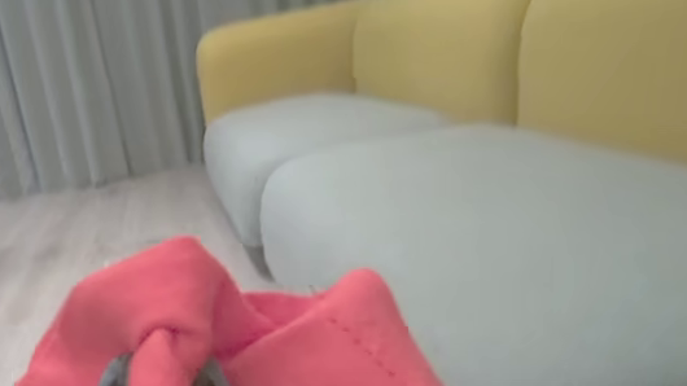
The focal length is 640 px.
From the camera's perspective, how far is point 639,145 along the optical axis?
1292mm

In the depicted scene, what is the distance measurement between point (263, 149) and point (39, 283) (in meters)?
0.853

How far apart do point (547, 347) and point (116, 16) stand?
3.211 m

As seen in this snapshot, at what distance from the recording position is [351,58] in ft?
9.017

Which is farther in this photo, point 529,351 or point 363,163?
point 363,163

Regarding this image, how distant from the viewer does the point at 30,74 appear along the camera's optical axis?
3229 mm

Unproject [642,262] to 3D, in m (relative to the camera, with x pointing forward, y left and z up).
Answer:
(0.720, -0.287, -0.074)

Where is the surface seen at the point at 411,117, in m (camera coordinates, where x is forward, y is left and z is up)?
(1.845, -0.165, 0.190)

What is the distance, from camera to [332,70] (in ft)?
9.013

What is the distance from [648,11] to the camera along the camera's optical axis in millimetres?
1263

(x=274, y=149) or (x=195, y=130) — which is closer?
(x=274, y=149)

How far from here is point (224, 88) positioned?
106.96 inches

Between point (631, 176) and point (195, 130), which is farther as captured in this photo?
point (195, 130)

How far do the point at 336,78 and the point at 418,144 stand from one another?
145.5cm

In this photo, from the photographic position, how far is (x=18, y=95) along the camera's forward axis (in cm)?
321.9

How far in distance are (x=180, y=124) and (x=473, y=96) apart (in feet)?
6.787

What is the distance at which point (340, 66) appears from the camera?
9.019 feet

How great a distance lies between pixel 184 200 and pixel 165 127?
0.924m

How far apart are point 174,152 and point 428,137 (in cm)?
235.9

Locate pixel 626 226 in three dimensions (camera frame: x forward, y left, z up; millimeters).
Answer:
(811, -304, -43)

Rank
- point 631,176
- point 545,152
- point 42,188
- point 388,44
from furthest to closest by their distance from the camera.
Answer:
point 42,188 > point 388,44 > point 545,152 > point 631,176

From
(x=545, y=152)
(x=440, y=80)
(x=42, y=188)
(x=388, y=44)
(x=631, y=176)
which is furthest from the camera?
(x=42, y=188)

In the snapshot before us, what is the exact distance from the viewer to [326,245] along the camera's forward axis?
3.357ft
